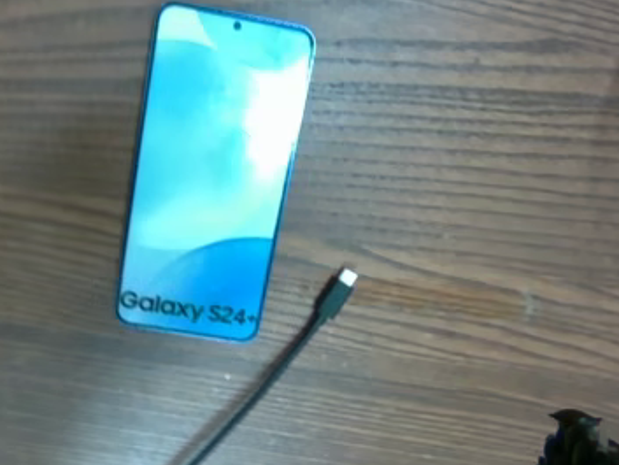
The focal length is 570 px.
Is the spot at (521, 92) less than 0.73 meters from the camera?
yes

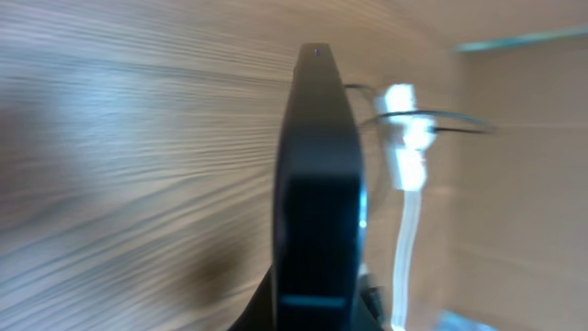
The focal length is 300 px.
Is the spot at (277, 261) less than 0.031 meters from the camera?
no

